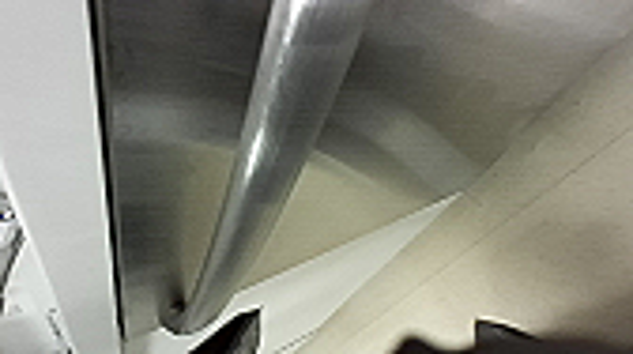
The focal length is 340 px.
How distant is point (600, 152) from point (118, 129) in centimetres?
80.8

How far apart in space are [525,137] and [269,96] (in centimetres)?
77.3

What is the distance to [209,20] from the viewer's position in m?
0.144

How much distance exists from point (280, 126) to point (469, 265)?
91.4 cm

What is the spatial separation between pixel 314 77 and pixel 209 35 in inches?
2.12

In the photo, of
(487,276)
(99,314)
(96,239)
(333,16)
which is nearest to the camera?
(333,16)

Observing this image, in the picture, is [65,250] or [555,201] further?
[555,201]

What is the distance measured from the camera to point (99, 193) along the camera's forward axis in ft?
0.585

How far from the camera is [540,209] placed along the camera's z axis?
750 mm

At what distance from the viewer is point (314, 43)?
4.91 inches

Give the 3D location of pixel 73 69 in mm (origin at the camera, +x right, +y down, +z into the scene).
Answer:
(-88, -39, 124)

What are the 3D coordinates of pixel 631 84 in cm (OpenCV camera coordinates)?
(55.7, -16.3, 60.0)

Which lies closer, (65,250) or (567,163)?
(65,250)

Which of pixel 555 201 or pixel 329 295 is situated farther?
pixel 329 295

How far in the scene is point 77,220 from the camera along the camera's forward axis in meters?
0.181

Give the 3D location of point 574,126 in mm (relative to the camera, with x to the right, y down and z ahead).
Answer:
(513, -100, 675)

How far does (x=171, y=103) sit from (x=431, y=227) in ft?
3.053

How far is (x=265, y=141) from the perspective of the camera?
0.150 metres

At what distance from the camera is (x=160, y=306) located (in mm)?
331

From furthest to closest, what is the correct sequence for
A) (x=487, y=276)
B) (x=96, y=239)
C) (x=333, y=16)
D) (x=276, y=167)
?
(x=487, y=276)
(x=96, y=239)
(x=276, y=167)
(x=333, y=16)

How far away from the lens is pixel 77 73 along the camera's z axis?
0.126 metres

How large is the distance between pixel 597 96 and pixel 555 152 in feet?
0.414

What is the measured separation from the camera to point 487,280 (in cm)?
87.7
